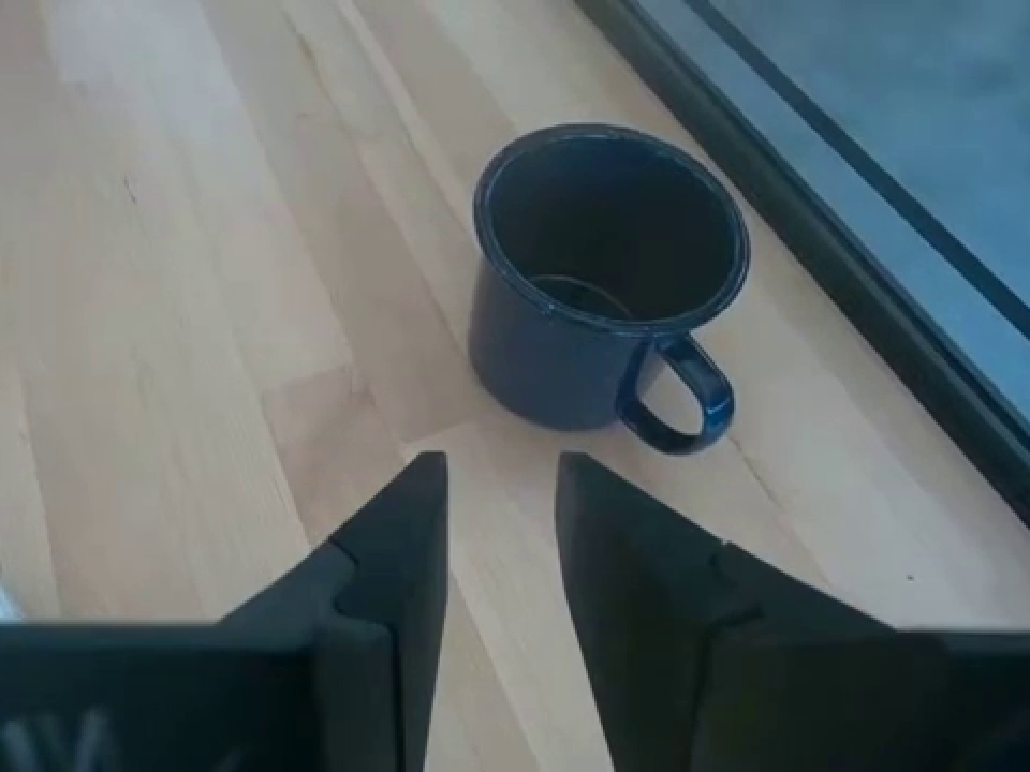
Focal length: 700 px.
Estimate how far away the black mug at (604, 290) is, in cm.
29.1
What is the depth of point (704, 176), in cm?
27.4
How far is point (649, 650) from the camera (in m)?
0.070
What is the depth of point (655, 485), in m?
0.302
